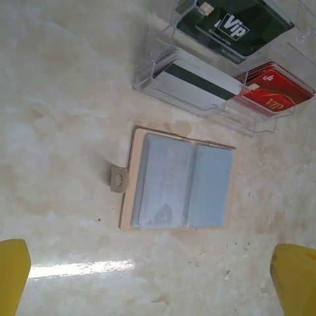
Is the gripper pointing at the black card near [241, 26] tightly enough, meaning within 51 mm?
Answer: no
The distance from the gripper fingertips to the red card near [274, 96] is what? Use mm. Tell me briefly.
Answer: It measures 269 mm.
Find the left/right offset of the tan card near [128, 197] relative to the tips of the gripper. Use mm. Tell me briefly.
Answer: Best guess: 22 mm left.
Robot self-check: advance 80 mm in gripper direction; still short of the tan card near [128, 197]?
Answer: yes
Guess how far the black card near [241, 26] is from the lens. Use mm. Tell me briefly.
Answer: Its depth is about 222 mm.
